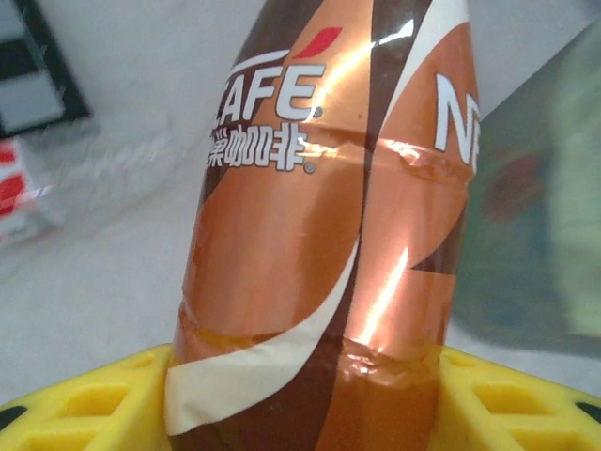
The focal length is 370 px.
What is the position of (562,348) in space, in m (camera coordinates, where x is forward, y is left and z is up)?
(0.278, -0.203, -0.092)

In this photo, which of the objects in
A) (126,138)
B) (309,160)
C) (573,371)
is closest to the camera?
(309,160)

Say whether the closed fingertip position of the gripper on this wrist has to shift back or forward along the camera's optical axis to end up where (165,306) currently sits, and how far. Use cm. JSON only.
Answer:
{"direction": "forward", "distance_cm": 21.1}

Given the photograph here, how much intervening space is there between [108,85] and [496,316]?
15.79 inches

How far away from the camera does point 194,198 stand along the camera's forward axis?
0.334 meters

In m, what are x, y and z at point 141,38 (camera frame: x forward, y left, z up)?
(0.366, 0.154, 0.189)

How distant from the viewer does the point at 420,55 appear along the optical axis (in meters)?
0.068

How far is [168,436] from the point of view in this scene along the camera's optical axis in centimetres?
7.0

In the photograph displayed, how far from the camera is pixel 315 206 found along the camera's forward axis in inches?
2.50

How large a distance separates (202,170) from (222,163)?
11.14 inches

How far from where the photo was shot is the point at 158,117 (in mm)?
347

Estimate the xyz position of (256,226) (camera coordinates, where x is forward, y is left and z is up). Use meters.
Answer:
(0.065, 0.007, 0.000)

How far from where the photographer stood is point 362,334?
2.43 inches

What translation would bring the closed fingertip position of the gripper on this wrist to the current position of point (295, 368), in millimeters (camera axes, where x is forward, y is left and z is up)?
(-33, 1, 12)

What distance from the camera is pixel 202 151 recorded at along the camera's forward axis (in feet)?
1.142

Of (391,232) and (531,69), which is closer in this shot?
(391,232)

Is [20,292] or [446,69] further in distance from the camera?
[20,292]

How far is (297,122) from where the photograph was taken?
0.066m

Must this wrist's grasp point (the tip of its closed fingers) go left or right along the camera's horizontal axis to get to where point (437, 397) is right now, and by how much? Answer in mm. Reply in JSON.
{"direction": "right", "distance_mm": 28}

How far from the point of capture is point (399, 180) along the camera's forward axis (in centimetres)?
6.6

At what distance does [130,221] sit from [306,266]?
11.45 inches

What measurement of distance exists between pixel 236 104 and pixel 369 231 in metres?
0.036

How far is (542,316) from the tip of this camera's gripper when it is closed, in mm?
238

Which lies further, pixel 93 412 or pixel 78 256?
pixel 78 256

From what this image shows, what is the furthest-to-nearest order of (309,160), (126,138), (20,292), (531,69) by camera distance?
(531,69) > (126,138) > (20,292) > (309,160)

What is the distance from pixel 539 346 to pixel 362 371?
0.308 metres
